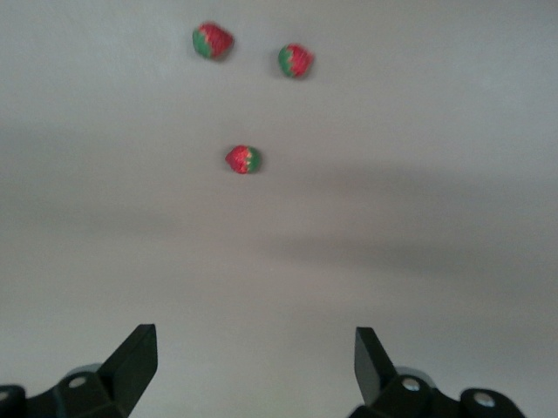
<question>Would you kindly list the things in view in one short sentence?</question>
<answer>There are three red and green strawberries on a plain pale surface, and two black gripper fingers.</answer>
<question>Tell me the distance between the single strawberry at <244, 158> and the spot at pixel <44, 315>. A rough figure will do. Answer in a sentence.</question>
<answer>They're about 37cm apart.</answer>
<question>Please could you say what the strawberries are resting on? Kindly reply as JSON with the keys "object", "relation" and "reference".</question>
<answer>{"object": "strawberries", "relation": "on", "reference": "pale surface"}</answer>
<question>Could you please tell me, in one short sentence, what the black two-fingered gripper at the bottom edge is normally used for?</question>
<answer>It is normally used for grasping and moving objects.</answer>
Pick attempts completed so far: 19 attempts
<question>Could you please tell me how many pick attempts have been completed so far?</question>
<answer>19 attempts</answer>
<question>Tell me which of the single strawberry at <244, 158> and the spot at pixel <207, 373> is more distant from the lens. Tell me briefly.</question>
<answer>Probably the spot at pixel <207, 373>.</answer>
